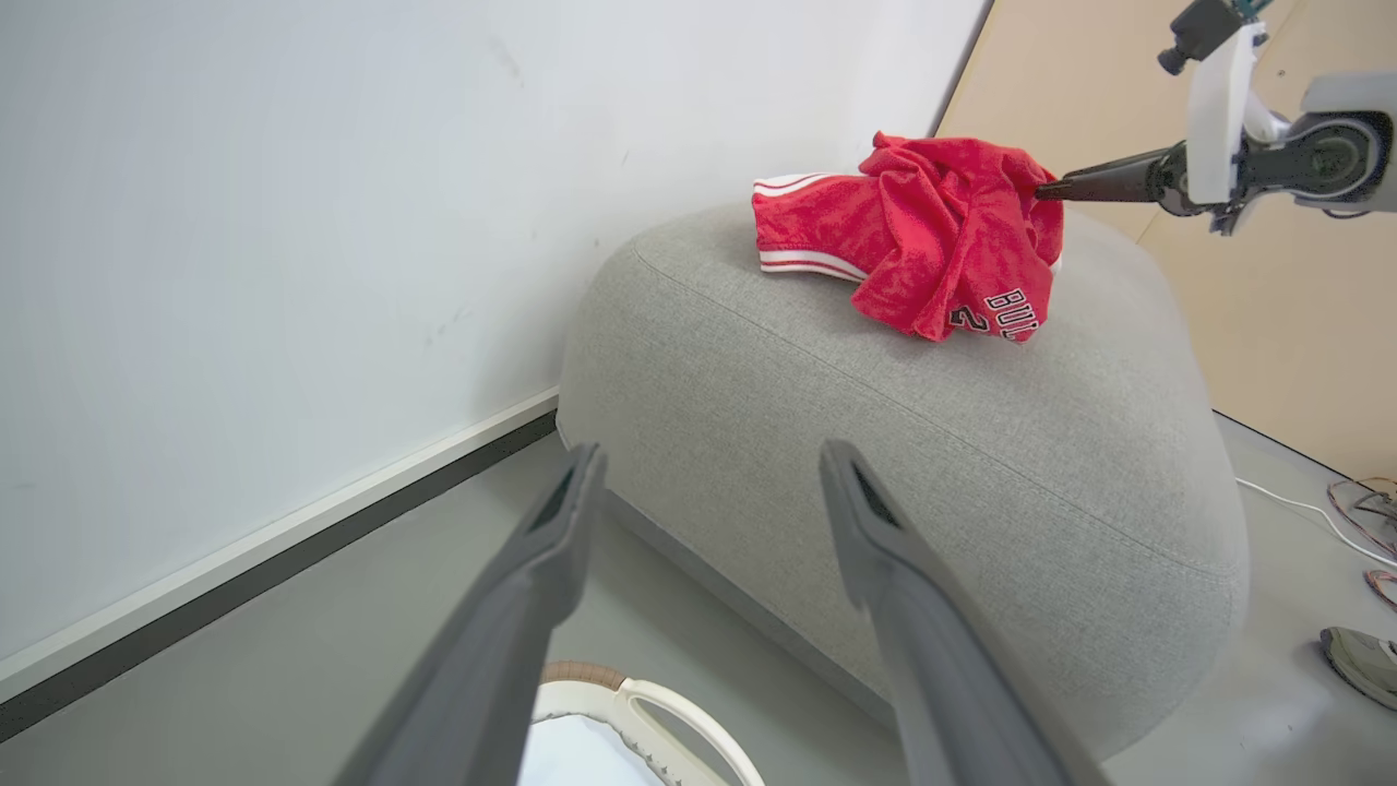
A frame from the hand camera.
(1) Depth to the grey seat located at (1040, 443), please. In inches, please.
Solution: 13.9 in
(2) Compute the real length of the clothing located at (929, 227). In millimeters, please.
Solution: 234 mm
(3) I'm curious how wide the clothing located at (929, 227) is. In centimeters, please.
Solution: 14.4 cm
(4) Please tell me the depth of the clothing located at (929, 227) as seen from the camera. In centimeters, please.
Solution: 37.5 cm
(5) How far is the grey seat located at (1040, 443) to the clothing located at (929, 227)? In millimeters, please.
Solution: 168 mm
